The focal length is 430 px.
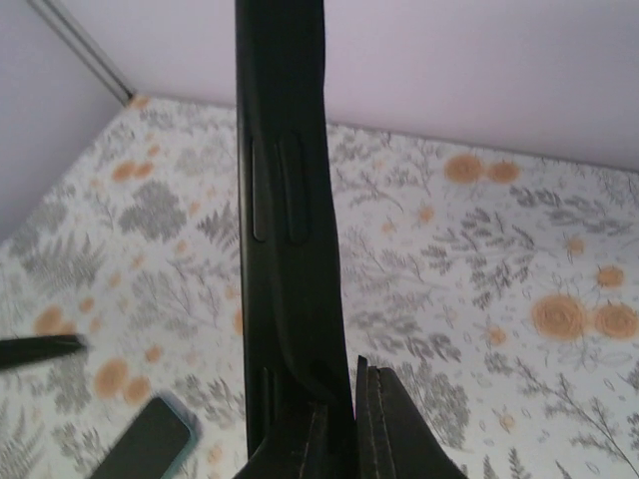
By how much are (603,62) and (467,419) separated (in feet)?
0.958

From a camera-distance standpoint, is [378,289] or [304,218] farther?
[378,289]

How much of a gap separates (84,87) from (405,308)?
0.687 m

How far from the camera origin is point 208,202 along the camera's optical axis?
0.557 metres

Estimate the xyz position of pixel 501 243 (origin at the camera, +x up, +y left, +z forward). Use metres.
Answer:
(-0.004, -0.168, 0.387)

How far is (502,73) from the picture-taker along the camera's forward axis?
1.211ft

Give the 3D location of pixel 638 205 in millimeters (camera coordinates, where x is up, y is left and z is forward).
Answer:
(30, -281, 361)

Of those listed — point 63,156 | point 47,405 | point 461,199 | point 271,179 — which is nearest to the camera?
point 271,179

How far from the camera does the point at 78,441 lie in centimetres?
43.4

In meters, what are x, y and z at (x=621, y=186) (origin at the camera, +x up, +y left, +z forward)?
(0.049, -0.275, 0.374)

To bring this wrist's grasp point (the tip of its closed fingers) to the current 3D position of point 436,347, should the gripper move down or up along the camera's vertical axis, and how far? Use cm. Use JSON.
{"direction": "down", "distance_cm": 5.7}

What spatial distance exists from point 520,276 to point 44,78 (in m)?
0.756

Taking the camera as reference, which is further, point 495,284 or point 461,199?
point 461,199

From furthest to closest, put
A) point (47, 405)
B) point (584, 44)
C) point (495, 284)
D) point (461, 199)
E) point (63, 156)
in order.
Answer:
point (63, 156) → point (47, 405) → point (461, 199) → point (495, 284) → point (584, 44)

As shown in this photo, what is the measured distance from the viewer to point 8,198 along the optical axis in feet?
2.305

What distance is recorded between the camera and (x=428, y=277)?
1.296 feet

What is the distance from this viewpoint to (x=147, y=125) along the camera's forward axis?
705 mm

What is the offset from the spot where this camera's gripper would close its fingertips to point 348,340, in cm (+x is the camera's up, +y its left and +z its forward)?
(-5.8, -2.1, 29.6)

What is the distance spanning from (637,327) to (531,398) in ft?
0.322

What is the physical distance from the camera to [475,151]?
452 mm

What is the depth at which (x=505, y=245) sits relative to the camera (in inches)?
15.14

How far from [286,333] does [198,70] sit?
2.072ft

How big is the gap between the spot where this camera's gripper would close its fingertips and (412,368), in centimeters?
28.2

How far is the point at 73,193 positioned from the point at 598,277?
70.1 cm

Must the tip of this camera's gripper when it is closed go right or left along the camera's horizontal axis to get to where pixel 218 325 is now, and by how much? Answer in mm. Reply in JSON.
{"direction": "left", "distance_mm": 111}

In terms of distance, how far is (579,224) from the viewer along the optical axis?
37.0cm

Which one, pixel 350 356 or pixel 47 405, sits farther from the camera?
pixel 47 405
